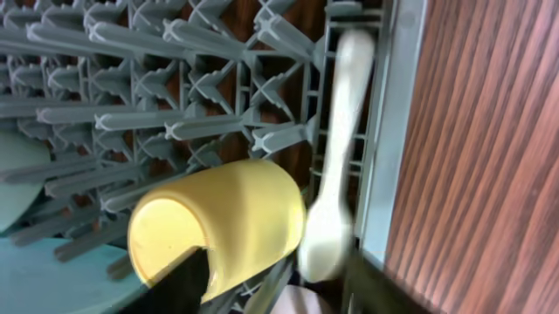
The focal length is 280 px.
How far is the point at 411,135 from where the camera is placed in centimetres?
20.3

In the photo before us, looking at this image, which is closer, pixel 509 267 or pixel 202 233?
pixel 202 233

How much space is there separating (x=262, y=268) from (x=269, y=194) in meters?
0.039

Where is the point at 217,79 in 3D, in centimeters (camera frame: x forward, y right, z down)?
(23.3, -4.9, -6.3)

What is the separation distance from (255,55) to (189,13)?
0.077 metres

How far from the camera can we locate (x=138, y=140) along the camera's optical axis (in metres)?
0.258

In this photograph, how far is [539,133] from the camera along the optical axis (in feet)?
0.584

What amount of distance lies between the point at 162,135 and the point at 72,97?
135 millimetres

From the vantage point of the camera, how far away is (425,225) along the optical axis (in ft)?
0.688

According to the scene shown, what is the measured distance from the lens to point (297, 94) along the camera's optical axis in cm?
21.1

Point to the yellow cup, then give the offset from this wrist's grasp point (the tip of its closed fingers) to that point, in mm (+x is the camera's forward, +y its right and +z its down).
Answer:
[237, 219], offset (36, -18, -6)

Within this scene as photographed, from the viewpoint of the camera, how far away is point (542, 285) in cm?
19.1

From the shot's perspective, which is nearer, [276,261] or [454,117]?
[276,261]

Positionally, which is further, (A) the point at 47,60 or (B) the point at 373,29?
(A) the point at 47,60

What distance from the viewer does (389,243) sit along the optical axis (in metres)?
0.221

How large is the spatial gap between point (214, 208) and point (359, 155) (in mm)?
116

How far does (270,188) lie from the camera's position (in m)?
0.156

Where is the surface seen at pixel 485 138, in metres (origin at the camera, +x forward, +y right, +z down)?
(0.188, 0.140, -0.012)
